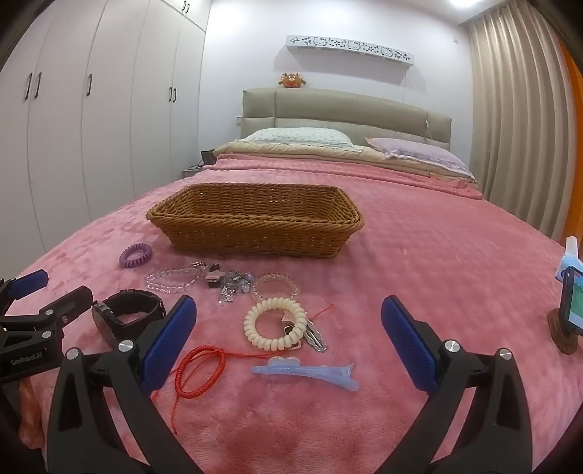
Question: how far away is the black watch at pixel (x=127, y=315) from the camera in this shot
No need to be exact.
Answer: 0.17 m

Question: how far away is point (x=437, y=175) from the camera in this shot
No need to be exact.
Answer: 1.16 m

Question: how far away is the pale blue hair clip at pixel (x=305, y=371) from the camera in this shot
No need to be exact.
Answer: 0.14 m

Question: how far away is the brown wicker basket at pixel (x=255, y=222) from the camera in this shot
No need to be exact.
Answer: 0.24 m

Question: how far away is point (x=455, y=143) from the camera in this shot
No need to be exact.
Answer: 1.68 m

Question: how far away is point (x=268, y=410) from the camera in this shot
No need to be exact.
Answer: 0.11 m

